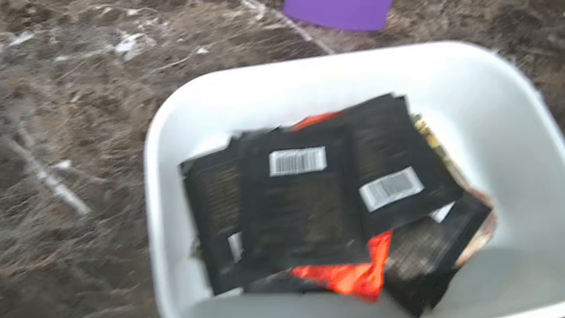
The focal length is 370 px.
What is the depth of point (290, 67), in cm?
23.4
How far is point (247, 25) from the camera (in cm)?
32.6
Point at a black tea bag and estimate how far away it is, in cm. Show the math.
Location: (300, 202)
Endpoints: (294, 132), (306, 265)
Apparent span = √((306 - 294)² + (265 - 132)²) = 134 px
True span ≈ 8.2 cm
Depth = focal length × true span / apparent span = 370 × 8.2 / 134 = 22.6 cm
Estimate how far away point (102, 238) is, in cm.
25.1
